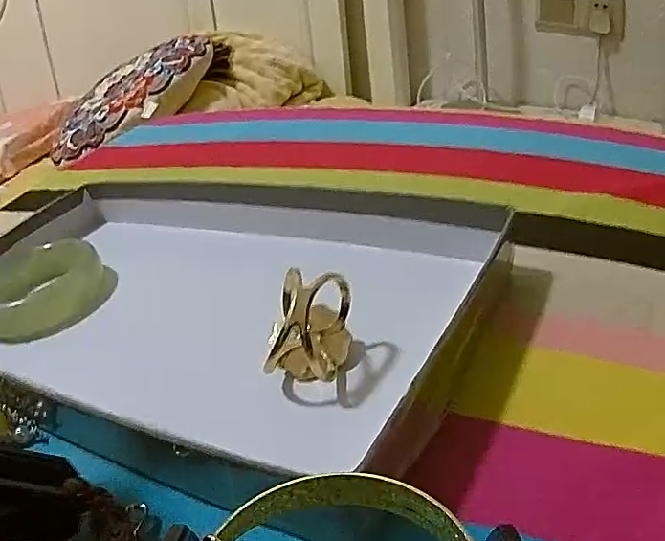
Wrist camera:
Prompt: Has the point at (565, 364) got more than 29 centimeters of space between it and the camera?
Response: Nope.

Prompt: How far does the point at (255, 475) lie from the point of view of this shot? Measure in cm. Reply in plain English.
Response: 14.6 centimeters or so.

Prompt: Which is further into the scene, the point at (639, 265) or the point at (534, 47)? Reply in plain English.
Response: The point at (534, 47) lies farther out.

Prompt: 200 centimeters: is the point at (424, 24) farther than that from the camera?
Response: Nope.

Prompt: How far does the point at (15, 99) lie from the point of view of this shot? Measure in cm. Reply in plain English.
Response: Approximately 172.0 centimeters.

